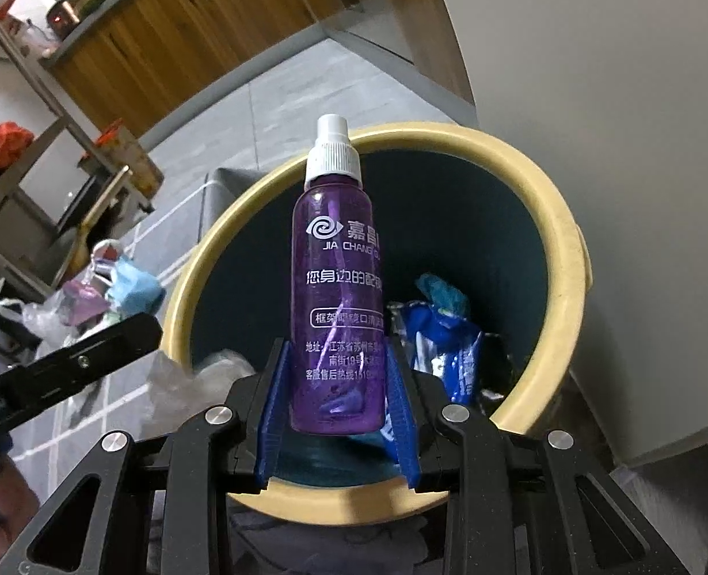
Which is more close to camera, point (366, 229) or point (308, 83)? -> Comparing point (366, 229) and point (308, 83), the smaller distance from the camera belongs to point (366, 229).
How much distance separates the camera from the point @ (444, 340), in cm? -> Relative to the camera, the point @ (444, 340) sits at a depth of 30.3 centimeters.
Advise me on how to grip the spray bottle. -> Grip it firmly but gently around its body, without pressing down on the spray top.
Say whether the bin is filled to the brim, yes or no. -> No, it's mostly empty.
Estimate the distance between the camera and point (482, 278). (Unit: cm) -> The depth of point (482, 278) is 29.8 centimeters.
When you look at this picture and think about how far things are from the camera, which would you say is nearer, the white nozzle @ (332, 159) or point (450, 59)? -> Of the white nozzle @ (332, 159) and point (450, 59), the camera is closer to the white nozzle @ (332, 159).
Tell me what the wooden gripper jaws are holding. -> The gripper jaws are black and blue and don't look wooden, and they are holding a purple bottle.
